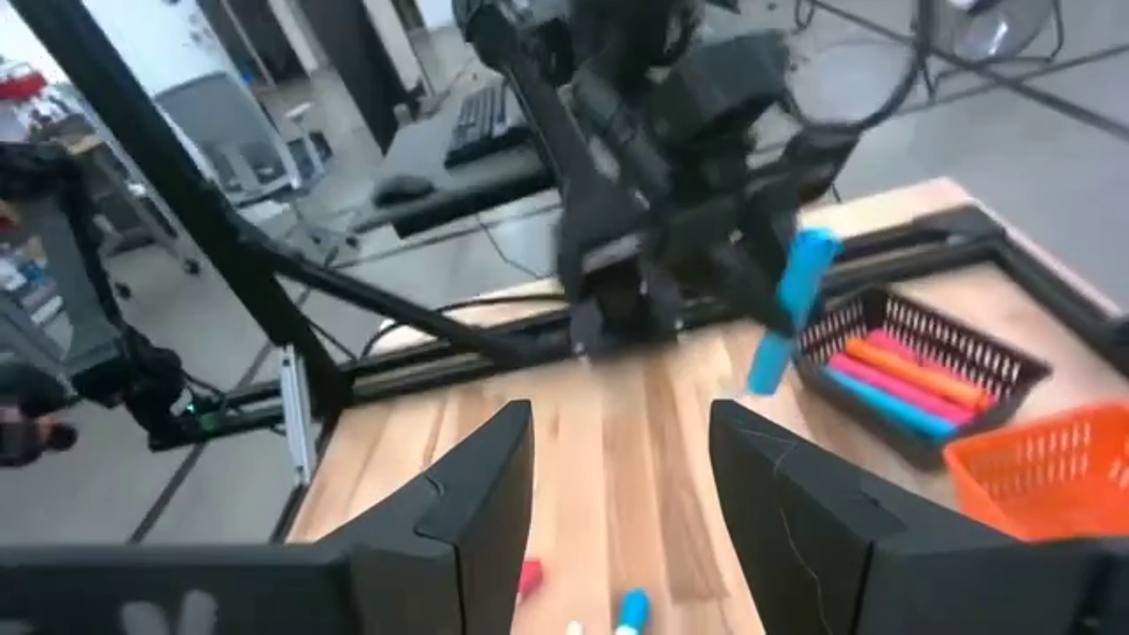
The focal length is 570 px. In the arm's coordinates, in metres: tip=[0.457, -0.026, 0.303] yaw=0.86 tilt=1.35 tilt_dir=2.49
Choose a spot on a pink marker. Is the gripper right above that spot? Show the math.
Pink marker: pixel (844, 362)
Where the gripper would land: below the image
Error right in the image ≈ 0.164 m
Error up in the image ≈ 0.306 m
Image right, in the arm's axes = (cos(yaw), sin(yaw)) = (cos(0.86), sin(0.86)) = (0.652, 0.758)
Image up, in the arm's axes = (-sin(yaw), cos(yaw)) = (-0.758, 0.652)
Move = error right × image right + error up × image up = 0.164 × (0.652, 0.758) + 0.306 × (-0.758, 0.652) = (-0.125, 0.324) m
New position = tip + move = (0.457, -0.026) + (-0.125, 0.324) = (0.332, 0.298) m
Length of the move = √((-0.125)² + 0.324²) = 0.347 m
Lined up (within 0.02 m)? 0.347 ≥ 0.02, so no
